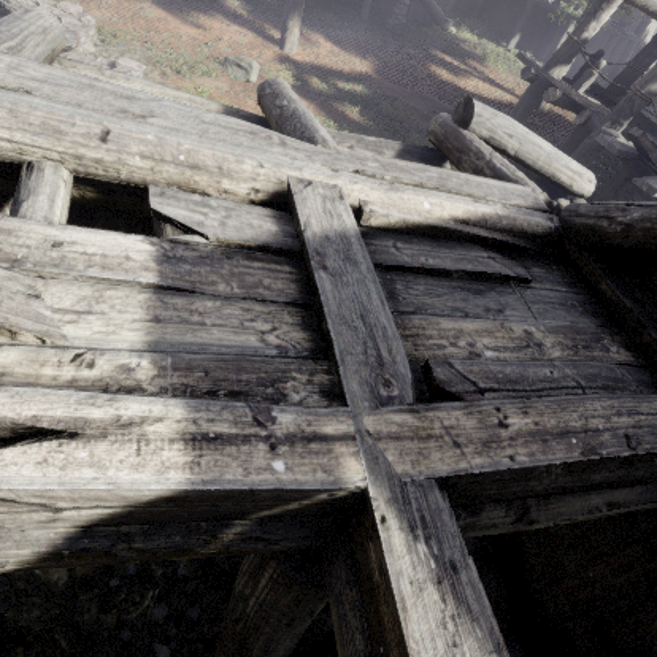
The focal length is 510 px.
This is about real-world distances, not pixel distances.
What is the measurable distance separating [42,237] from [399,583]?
2293 mm

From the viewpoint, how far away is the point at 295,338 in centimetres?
269

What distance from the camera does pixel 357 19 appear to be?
20.4 m

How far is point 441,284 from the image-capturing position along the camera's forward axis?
345cm

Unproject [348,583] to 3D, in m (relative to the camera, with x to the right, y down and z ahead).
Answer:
(0.09, 1.09, 2.16)

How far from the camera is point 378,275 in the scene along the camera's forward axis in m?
3.26

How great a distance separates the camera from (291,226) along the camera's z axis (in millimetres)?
3299

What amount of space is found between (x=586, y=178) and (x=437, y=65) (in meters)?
14.6

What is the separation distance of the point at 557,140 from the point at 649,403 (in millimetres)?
17145

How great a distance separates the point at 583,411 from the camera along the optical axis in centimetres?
264

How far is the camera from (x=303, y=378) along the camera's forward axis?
7.96 ft

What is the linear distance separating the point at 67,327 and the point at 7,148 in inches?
53.5

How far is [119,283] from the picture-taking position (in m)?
2.60

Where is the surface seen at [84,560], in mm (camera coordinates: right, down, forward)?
(-925, 899, 2066)

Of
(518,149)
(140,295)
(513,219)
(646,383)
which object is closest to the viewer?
(140,295)

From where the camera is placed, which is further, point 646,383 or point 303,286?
point 646,383

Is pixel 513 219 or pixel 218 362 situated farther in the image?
pixel 513 219

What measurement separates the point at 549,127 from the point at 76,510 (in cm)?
2023

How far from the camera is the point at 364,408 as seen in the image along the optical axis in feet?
7.52

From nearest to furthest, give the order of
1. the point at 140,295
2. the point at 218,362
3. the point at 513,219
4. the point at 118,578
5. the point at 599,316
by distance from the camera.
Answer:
1. the point at 218,362
2. the point at 140,295
3. the point at 599,316
4. the point at 513,219
5. the point at 118,578

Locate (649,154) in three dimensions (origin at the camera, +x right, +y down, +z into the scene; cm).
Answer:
(567, -306, 840)

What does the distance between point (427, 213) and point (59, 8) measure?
12082 millimetres

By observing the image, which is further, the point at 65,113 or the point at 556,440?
the point at 65,113
